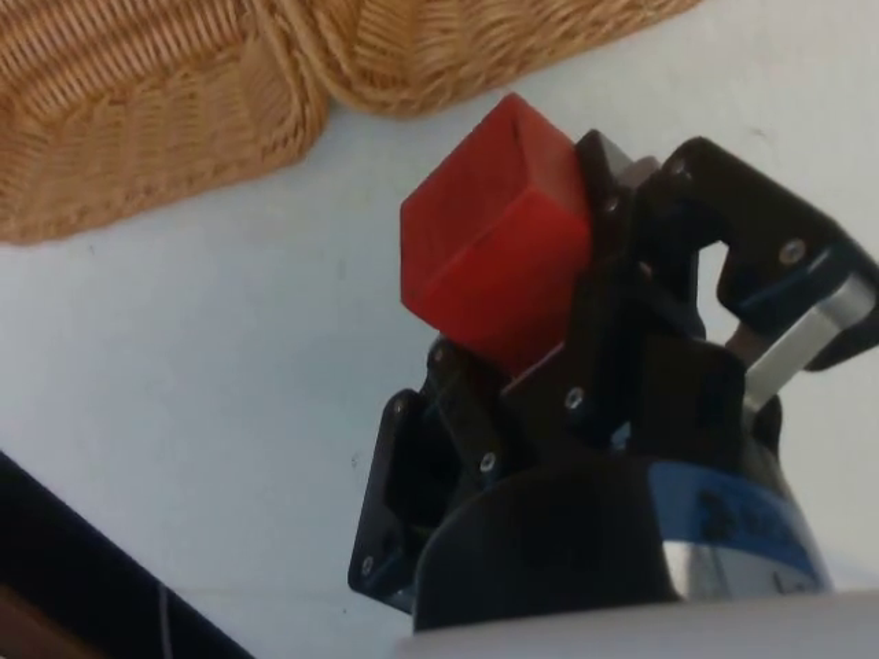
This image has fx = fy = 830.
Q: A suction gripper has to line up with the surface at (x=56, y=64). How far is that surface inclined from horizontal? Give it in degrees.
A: approx. 1°
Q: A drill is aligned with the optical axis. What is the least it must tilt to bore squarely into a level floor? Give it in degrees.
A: approx. 42°
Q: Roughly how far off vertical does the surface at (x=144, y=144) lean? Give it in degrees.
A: approx. 18°
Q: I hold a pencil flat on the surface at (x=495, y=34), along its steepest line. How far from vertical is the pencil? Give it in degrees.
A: approx. 19°
